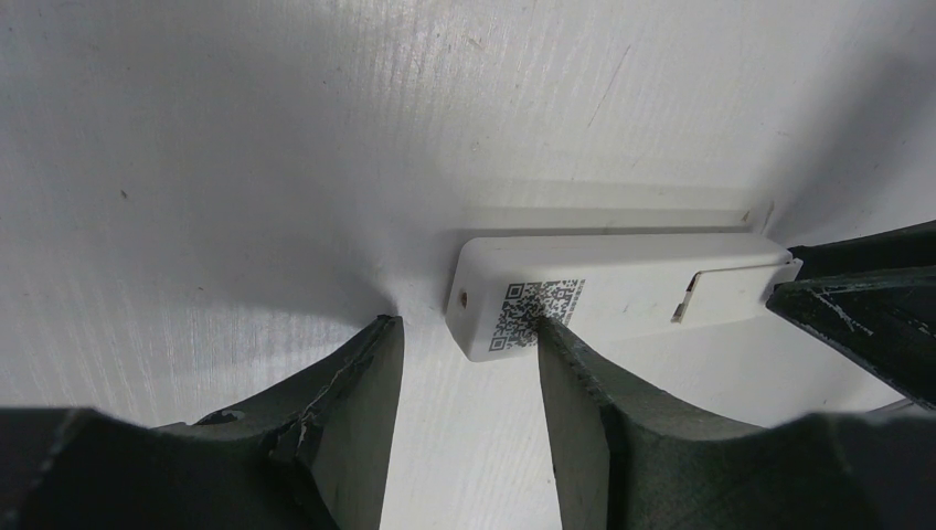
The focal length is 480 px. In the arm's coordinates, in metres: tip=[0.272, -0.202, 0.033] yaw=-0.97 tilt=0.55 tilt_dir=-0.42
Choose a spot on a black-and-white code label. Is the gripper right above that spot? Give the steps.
Black-and-white code label: pixel (538, 298)
Going straight down, the gripper lands at: (470, 328)
Offset right in the picture ≈ 0.019 m
Offset up in the picture ≈ 0.011 m
Picture right, in the arm's axes = (cos(yaw), sin(yaw)) = (cos(-0.97), sin(-0.97)) = (0.565, -0.825)
Picture up, in the arm's axes = (-sin(yaw), cos(yaw)) = (0.825, 0.565)
Move = offset right * picture right + offset up * picture up = 0.019 * (0.565, -0.825) + 0.011 * (0.825, 0.565) = (0.020, -0.009) m
Goal = tip + move = (0.272, -0.202) + (0.020, -0.009) = (0.292, -0.211) m
Length of the move = sqrt(0.020^2 + (-0.009)^2) = 0.022 m
Lined up (within 0.02 m)? 0.022 >= 0.02, so no
